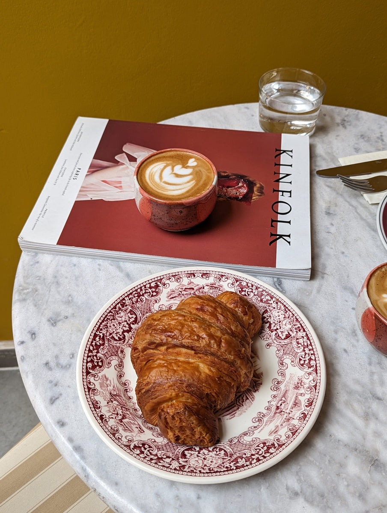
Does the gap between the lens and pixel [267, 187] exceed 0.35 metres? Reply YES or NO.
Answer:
YES
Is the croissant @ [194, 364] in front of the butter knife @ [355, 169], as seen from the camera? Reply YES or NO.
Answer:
YES
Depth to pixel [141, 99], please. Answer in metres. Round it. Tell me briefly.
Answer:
Pixel [141, 99] has a depth from the camera of 1.09 metres.
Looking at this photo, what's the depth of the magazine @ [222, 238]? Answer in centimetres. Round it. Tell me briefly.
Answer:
Measured from the camera, the magazine @ [222, 238] is 77 centimetres away.
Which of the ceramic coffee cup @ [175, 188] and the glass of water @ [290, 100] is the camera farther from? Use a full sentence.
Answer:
Of the ceramic coffee cup @ [175, 188] and the glass of water @ [290, 100], the more remote from the camera is the glass of water.
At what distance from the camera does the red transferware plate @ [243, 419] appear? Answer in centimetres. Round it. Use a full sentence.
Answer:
The z-distance from the camera to the red transferware plate @ [243, 419] is 63 centimetres.
